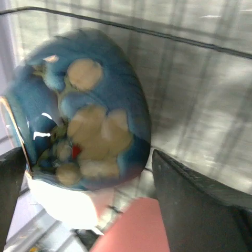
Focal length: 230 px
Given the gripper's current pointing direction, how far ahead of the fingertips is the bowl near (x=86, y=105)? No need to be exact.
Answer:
Roughly 0.01 m ahead of the tips.
